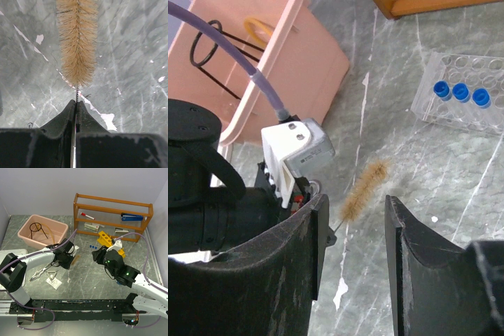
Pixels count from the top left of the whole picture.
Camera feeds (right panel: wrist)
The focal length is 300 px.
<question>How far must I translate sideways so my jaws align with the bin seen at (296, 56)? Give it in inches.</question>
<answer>Compared with the fingertips, the bin seen at (296, 56) sits off to the side by 3 inches left.</answer>
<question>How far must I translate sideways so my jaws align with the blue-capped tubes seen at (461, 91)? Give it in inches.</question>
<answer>Compared with the fingertips, the blue-capped tubes seen at (461, 91) sits off to the side by 3 inches right.</answer>
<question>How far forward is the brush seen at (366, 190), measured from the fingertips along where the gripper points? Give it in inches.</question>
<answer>Only counting the approach direction, the brush seen at (366, 190) is forward of the fingertip plane by 6 inches.</answer>
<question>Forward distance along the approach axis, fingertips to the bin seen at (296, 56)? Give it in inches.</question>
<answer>To be level with the bin seen at (296, 56), the gripper must still advance 10 inches.</answer>
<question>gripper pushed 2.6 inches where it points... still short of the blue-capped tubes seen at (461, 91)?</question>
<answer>yes</answer>
